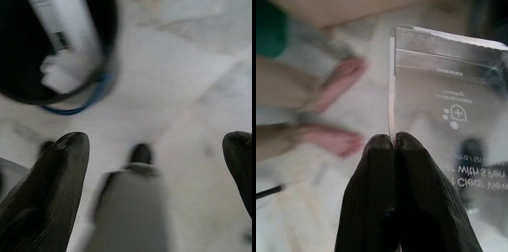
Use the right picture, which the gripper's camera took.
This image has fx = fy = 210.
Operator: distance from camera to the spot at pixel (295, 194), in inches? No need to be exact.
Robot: 31 in.
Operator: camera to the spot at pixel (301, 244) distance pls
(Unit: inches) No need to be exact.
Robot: 31 in.
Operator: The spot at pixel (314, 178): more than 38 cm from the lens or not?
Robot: Yes.
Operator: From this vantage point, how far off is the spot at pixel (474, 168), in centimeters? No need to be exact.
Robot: 11 cm.
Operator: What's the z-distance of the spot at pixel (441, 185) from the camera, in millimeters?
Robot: 64 mm.
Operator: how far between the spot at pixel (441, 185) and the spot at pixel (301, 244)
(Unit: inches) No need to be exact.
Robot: 36 in.
